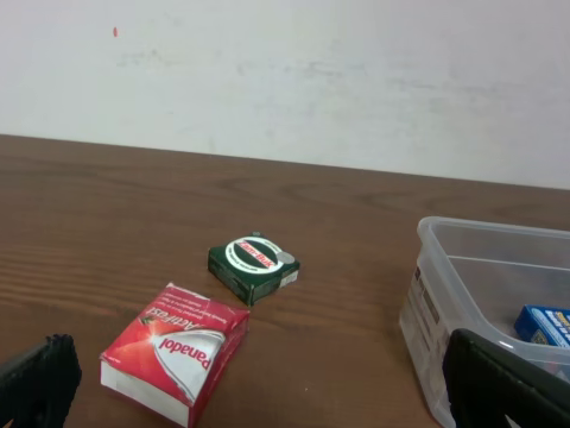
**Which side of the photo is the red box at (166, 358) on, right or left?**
left

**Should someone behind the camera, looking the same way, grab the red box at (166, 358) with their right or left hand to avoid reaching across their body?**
left

